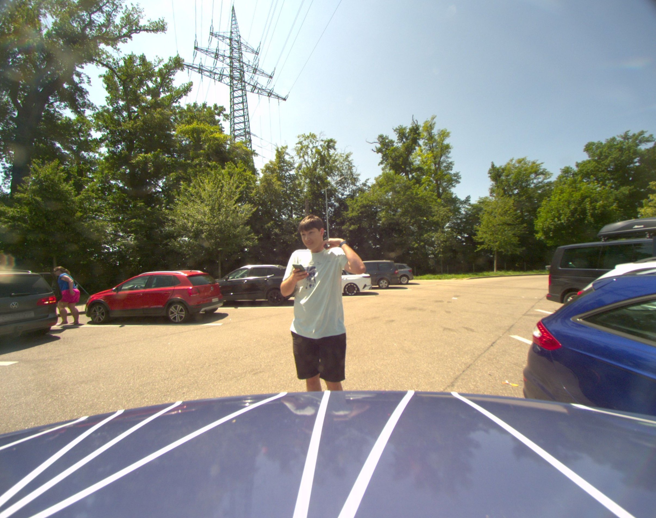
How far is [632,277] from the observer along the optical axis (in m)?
3.38

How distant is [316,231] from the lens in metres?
28.7

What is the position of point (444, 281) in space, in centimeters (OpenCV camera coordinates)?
(936, 181, 1963)

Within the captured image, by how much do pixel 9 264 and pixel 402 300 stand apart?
2349 centimetres

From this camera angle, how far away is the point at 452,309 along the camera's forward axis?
8454mm

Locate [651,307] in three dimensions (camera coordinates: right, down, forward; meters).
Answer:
(1.81, 0.27, 1.38)

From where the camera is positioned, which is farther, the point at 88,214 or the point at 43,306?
the point at 88,214

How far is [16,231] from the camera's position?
11080 mm

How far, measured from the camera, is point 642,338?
128 centimetres

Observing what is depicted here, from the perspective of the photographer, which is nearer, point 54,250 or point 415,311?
point 415,311

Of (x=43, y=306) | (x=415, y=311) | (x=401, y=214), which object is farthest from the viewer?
(x=401, y=214)

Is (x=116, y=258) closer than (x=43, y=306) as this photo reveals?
No

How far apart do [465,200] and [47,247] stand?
1787 inches

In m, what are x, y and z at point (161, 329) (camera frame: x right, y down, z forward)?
(-4.58, 1.96, 6.77)

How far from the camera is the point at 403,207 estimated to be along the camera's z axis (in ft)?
91.4

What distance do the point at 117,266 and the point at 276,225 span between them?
43.8 feet

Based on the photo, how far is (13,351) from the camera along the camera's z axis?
5230 mm

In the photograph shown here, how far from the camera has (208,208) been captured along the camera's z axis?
17273 mm

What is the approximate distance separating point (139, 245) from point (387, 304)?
2060 centimetres

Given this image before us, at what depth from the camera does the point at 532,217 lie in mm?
39300

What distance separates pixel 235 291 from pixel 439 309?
7556 millimetres

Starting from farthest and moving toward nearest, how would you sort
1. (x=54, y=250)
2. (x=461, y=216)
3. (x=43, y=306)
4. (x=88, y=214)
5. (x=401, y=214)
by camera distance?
1. (x=461, y=216)
2. (x=401, y=214)
3. (x=88, y=214)
4. (x=54, y=250)
5. (x=43, y=306)

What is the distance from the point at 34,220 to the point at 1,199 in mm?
11837
